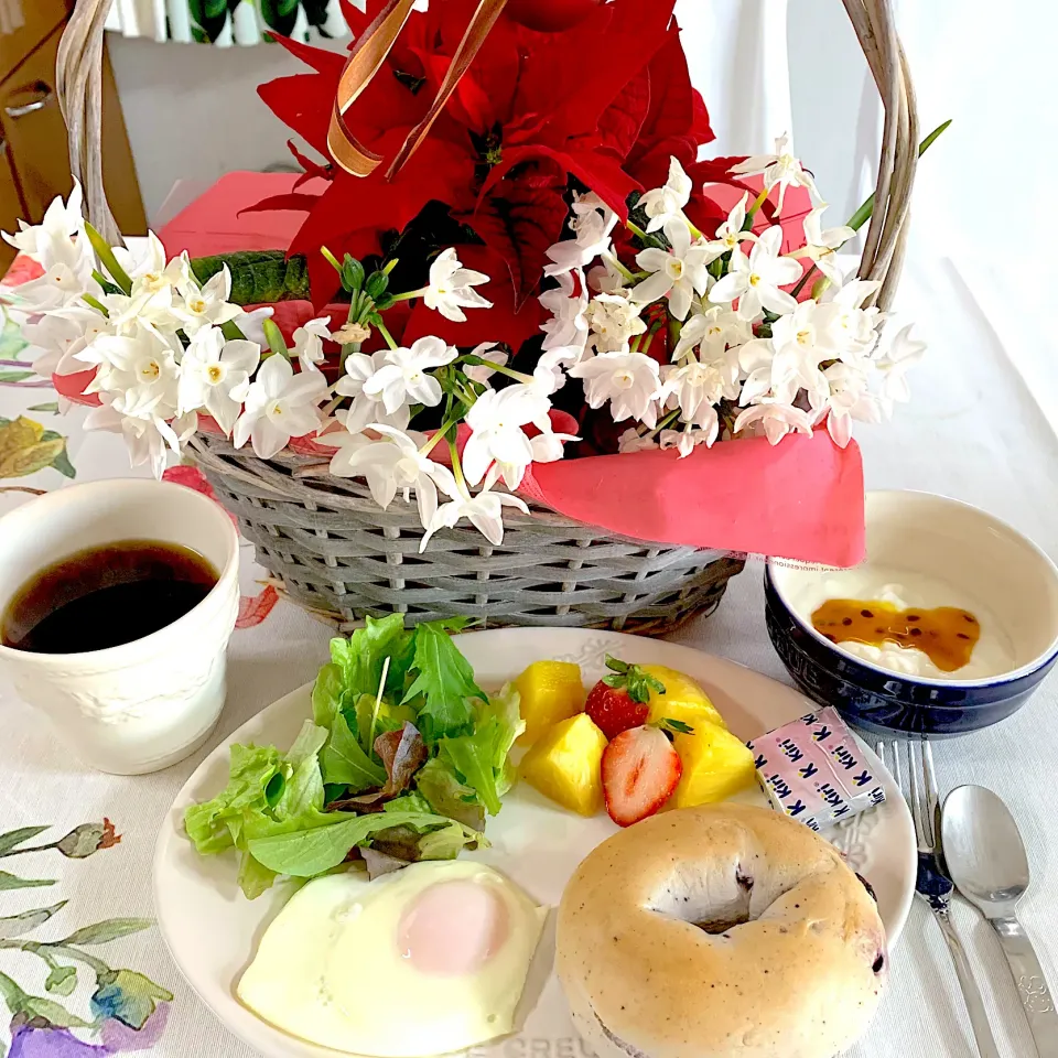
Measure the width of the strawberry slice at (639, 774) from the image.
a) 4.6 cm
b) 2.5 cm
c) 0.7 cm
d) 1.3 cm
b)

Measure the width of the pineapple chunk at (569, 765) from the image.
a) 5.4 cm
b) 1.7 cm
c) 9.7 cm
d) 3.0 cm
d)

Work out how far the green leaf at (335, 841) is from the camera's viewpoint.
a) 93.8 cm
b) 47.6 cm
b)

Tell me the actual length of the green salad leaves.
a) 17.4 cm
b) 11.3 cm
b)

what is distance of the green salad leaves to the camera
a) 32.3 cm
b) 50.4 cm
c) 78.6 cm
b)

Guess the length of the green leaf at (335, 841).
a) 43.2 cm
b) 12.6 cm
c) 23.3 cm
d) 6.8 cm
d)

